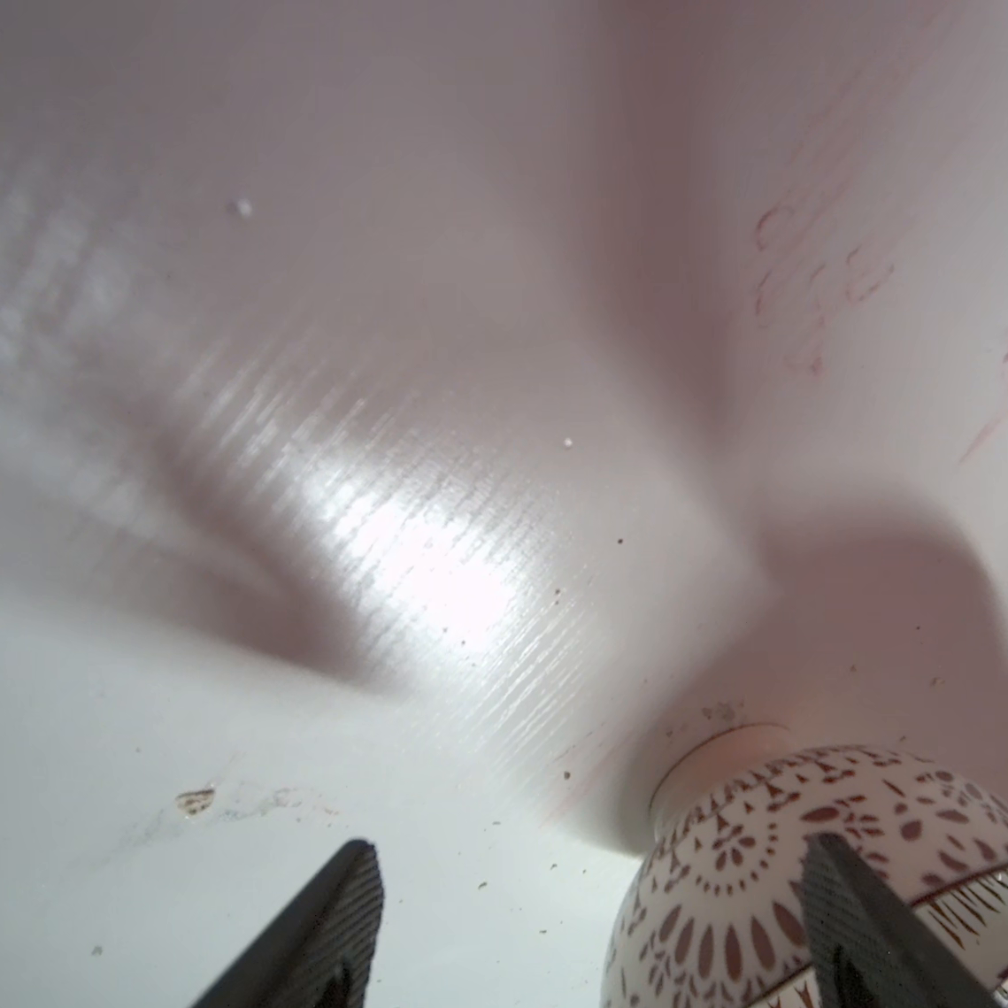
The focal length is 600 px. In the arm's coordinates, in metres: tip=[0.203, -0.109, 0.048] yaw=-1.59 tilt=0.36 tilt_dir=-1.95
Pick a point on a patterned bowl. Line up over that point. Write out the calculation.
Patterned bowl: at (707, 964)
Where the gripper would land: (530, 678)
Gap right in the image: about 0.018 m
Gap up in the image: about -0.026 m
Image right, in the arm's axes = (cos(yaw), sin(yaw)) = (cos(-1.59), sin(-1.59)) = (-0.019, -1.000)
Image up, in the arm's axes = (-sin(yaw), cos(yaw)) = (1.000, -0.019)
Move = gap right * image right + gap up * image up = 0.018 * (-0.019, -1.000) + (-0.026) * (1.000, -0.019) = (-0.026, -0.018) m
New position = tip + move = (0.203, -0.109) + (-0.026, -0.018) = (0.177, -0.127) m
Length of the move = sqrt((-0.026)^2 + (-0.018)^2) = 0.032 m
Lined up to begin with (within 0.02 m)? 0.032 >= 0.02, so no
